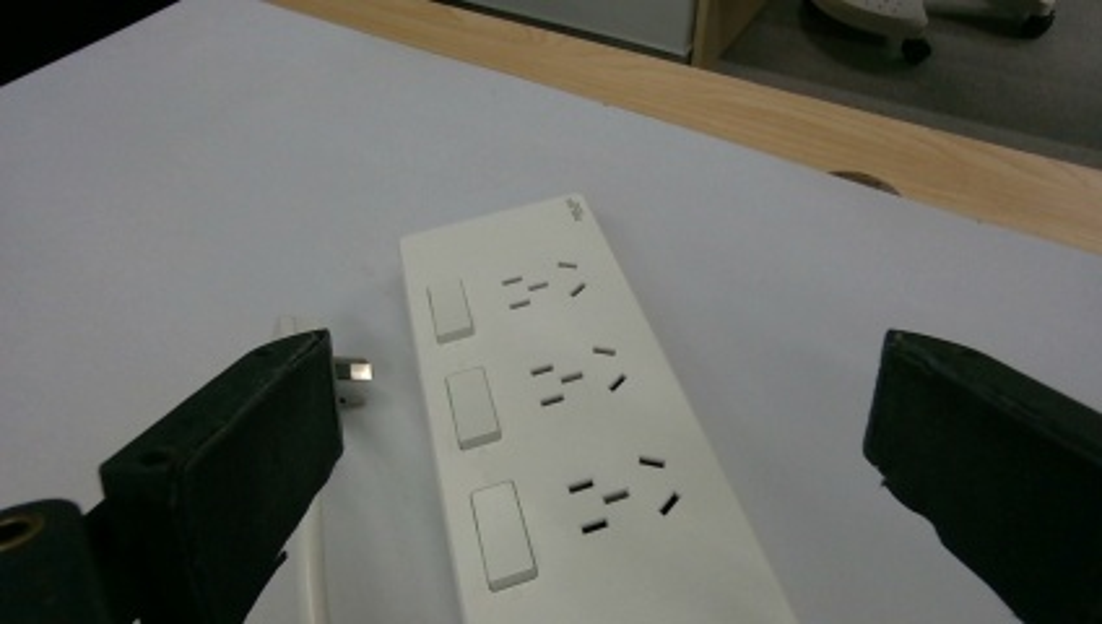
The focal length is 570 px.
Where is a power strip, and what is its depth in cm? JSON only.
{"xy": [601, 536], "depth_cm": 16.2}
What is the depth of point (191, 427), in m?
0.064
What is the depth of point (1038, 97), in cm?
132.1
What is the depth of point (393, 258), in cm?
27.2
